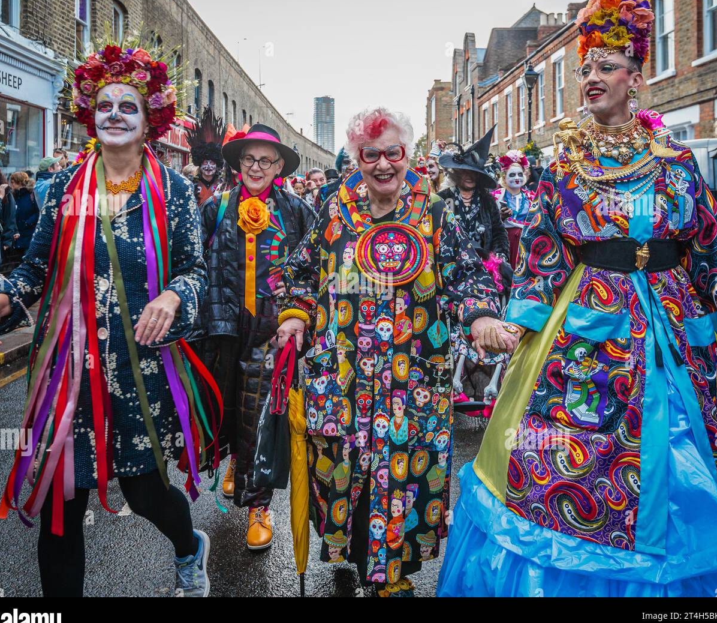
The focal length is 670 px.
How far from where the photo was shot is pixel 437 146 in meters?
6.97

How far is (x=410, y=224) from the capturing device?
8.99 ft

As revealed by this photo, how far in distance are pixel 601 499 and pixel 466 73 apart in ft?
147

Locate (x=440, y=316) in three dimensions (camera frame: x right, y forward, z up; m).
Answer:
(0.34, 2.76, -0.02)

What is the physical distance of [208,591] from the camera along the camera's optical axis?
276 cm

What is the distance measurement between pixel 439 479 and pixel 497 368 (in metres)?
3.00

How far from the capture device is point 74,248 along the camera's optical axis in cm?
237

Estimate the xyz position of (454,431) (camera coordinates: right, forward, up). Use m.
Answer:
(0.76, 5.24, -0.95)

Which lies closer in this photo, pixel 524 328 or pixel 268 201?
pixel 524 328

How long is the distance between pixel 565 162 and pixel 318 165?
7475 centimetres

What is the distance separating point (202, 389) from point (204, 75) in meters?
26.6

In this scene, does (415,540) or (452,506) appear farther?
(452,506)

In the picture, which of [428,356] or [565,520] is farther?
[428,356]

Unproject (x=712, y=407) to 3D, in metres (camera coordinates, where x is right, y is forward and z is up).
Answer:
(1.23, 2.31, -0.33)

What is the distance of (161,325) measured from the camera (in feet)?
7.63

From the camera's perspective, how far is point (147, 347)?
8.02ft

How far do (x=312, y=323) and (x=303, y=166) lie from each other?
5921 centimetres

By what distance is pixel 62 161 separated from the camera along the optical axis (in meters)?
10.6

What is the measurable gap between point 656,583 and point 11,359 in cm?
692

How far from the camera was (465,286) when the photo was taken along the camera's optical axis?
2.64 metres
